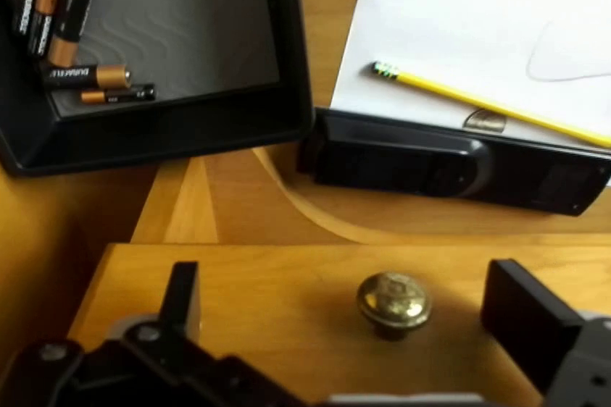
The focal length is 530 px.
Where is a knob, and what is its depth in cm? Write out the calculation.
Pixel: (393, 302)
Opposite edges: (361, 285), (428, 318)
Span in pixels = √((428 - 361)² + (318 - 285)²) = 75 px
True span ≈ 2.2 cm
Distance = focal length × true span / span in pixels = 530 × 2.2 / 75 = 15.5 cm
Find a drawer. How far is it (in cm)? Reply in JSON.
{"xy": [269, 292], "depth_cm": 18.0}
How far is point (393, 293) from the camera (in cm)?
16.1
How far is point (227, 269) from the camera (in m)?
0.190
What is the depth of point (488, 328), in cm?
15.9
